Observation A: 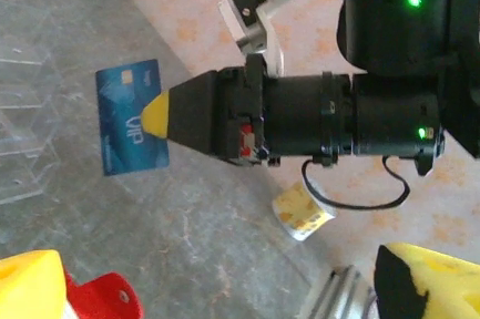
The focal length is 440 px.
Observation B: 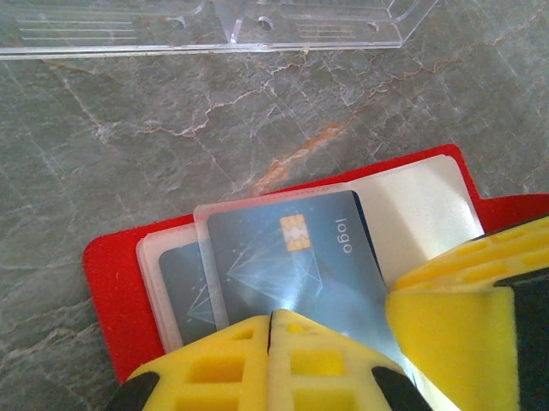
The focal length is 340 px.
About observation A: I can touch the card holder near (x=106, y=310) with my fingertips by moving 76 mm to the left, 175 mm down and 129 mm forward.
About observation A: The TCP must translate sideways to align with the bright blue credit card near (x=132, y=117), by 70 mm to the left.
